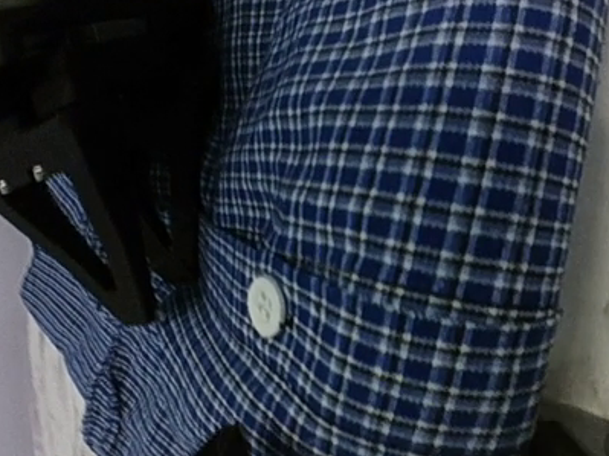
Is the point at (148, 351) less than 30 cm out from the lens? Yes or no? Yes.
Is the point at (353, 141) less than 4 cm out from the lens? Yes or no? No.
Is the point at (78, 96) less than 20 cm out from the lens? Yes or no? Yes.
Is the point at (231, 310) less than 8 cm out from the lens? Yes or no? No.
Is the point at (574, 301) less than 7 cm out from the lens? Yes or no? No.
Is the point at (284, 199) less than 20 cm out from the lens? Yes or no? Yes.
